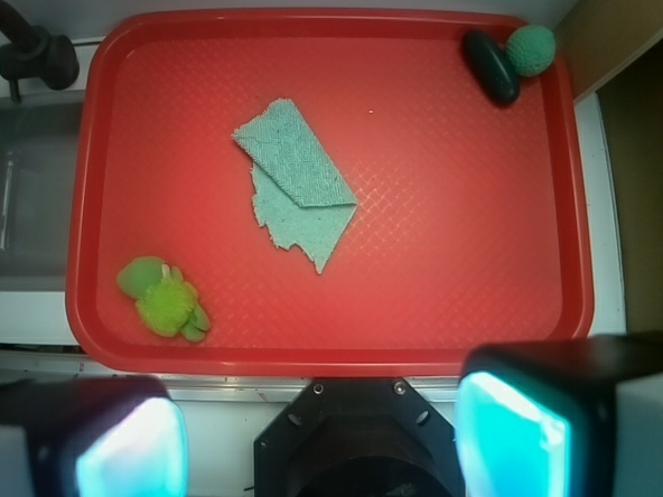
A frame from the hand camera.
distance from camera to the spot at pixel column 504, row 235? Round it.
It's roughly 12 in from the lens.
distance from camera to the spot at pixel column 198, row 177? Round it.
It's roughly 12 in from the lens.
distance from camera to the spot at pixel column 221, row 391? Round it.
It's roughly 11 in from the lens.
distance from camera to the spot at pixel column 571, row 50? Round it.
It's roughly 12 in from the lens.
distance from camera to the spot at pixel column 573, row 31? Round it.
It's roughly 12 in from the lens.
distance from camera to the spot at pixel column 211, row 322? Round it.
It's roughly 11 in from the lens.
